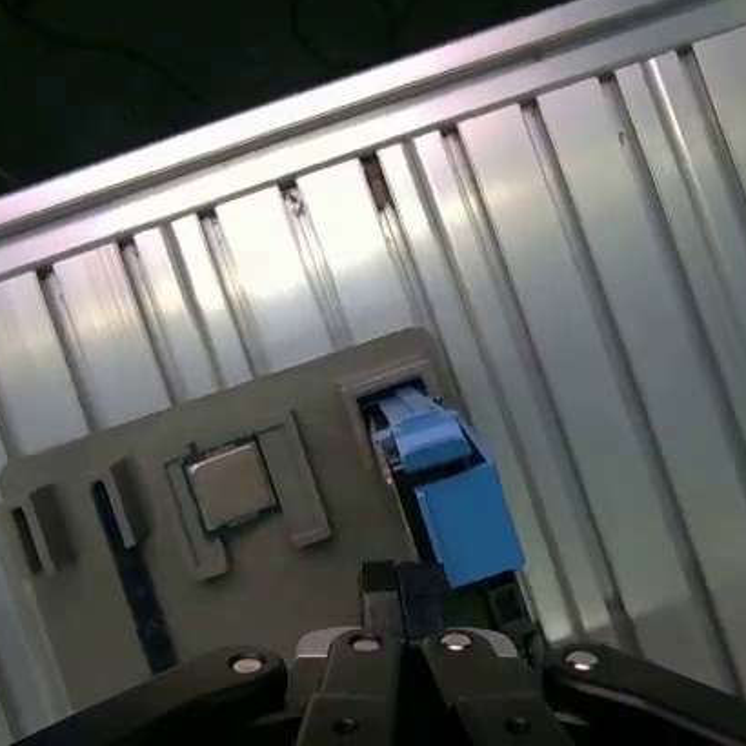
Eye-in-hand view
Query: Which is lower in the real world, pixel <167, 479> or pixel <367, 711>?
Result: The one that's lower is pixel <167, 479>.
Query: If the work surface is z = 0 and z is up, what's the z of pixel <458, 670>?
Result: Measured up from the work surface, pixel <458, 670> is at 23.0 centimeters.
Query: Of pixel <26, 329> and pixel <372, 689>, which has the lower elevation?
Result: Of pixel <26, 329> and pixel <372, 689>, pixel <26, 329> is lower.
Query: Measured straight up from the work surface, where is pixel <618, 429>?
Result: Pixel <618, 429> is 0.0 centimeters above the work surface.
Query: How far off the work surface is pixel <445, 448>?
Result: Measured up from the work surface, pixel <445, 448> is at 16.4 centimeters.
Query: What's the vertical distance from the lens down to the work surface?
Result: The camera is 33.8 centimeters above the work surface.
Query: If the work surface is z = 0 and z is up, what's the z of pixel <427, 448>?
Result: Pixel <427, 448> is 16.4 centimeters above the work surface.
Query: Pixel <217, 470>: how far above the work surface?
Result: Pixel <217, 470> is 2.0 centimeters above the work surface.
